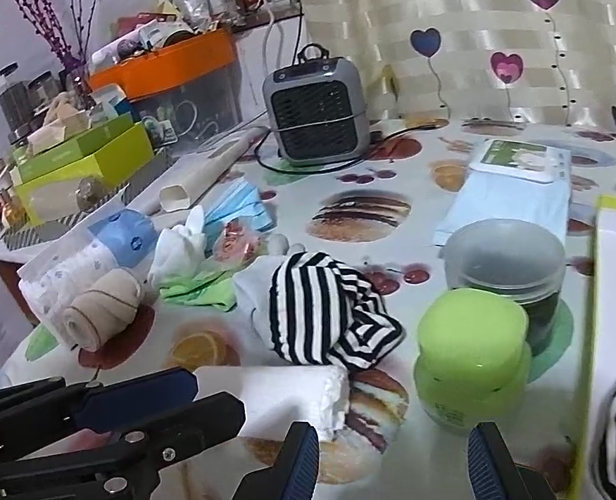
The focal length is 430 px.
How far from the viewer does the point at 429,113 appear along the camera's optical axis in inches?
25.61

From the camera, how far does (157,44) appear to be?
0.688m

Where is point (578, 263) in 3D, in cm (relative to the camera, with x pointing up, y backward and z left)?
(-0.4, -28.2, -20.1)

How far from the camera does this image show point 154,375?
0.178 metres

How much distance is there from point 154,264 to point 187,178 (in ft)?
0.656

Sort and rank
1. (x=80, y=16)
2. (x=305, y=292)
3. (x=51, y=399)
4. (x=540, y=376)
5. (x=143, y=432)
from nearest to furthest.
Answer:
(x=143, y=432) → (x=51, y=399) → (x=540, y=376) → (x=305, y=292) → (x=80, y=16)

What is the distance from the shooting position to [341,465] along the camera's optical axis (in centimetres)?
20.2

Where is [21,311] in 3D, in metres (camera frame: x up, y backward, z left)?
(-0.129, -1.054, 0.845)

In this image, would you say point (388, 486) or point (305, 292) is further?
point (305, 292)

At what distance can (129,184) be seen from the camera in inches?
26.26

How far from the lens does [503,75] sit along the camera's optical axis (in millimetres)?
560

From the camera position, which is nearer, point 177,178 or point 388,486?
point 388,486

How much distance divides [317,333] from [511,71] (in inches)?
20.77

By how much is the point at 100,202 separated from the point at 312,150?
1.094ft

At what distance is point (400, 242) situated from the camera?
1.173 feet

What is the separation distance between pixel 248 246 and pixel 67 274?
174 millimetres

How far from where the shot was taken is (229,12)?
76.4 centimetres

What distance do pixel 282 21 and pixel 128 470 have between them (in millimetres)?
811

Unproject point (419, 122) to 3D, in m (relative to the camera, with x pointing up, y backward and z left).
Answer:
(0.198, -0.627, -0.162)

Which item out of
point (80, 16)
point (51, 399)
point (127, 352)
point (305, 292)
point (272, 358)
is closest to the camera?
point (51, 399)

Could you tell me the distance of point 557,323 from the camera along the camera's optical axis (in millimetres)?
240

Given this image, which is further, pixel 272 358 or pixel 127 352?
pixel 127 352

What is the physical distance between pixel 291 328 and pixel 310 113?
0.333 m
